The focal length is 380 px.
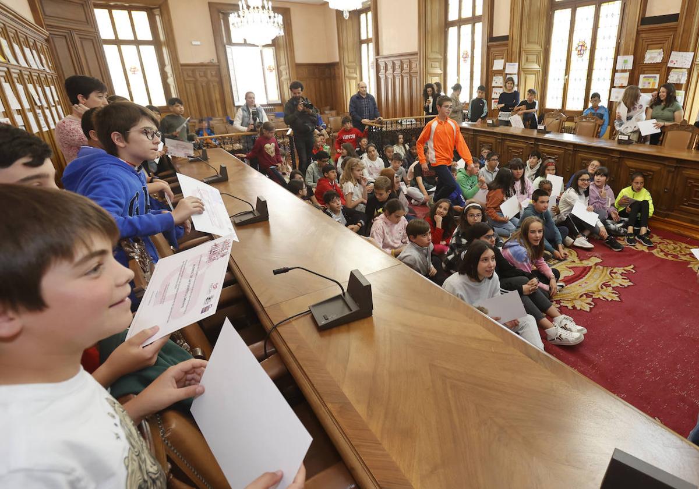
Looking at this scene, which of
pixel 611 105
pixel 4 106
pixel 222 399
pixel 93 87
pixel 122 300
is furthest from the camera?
pixel 611 105

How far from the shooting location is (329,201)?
132 inches

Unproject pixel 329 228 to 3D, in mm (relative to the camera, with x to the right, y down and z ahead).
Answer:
(-100, -82, 1942)

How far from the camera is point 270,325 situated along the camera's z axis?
1.19 m

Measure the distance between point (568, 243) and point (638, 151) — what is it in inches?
51.8

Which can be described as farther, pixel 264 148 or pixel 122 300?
pixel 264 148

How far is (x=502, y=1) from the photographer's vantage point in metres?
6.87

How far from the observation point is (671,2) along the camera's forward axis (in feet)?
16.8

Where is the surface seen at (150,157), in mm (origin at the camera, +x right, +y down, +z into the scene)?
(-752, -329, 1437)

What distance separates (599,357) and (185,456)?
233cm

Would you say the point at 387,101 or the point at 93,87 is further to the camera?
the point at 387,101

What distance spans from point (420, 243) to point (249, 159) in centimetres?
294

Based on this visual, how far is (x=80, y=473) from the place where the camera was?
1.55 feet

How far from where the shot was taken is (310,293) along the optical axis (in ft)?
4.39

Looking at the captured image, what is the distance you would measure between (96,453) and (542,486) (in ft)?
2.34

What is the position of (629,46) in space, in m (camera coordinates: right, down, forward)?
(4.15, -2.94, 5.62)

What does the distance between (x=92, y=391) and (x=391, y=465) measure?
0.53 m

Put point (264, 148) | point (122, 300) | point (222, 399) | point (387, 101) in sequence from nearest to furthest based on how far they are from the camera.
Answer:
point (122, 300)
point (222, 399)
point (264, 148)
point (387, 101)

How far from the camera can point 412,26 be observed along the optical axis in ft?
27.5

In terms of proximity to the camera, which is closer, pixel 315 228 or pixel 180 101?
pixel 315 228

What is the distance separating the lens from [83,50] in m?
5.47

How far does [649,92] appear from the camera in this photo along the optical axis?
5574 millimetres

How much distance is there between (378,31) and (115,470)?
34.0 feet
